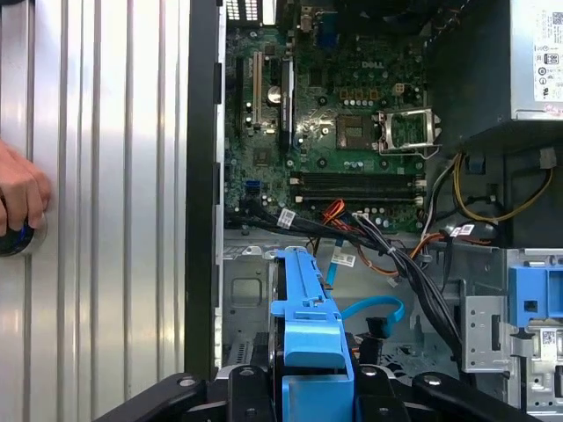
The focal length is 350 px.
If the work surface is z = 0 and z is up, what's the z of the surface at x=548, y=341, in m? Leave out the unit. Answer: 0.161
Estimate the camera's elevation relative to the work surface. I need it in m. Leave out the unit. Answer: 0.436
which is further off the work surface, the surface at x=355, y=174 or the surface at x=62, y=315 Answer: surface at x=355, y=174
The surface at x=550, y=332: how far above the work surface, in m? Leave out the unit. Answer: 0.161
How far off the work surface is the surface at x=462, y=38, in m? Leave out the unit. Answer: 0.084
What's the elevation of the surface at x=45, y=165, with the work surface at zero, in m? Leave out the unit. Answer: 0.000
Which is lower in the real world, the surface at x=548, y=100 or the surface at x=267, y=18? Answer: surface at x=267, y=18
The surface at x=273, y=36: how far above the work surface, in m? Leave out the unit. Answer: 0.015
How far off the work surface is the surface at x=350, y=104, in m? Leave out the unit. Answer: 0.018
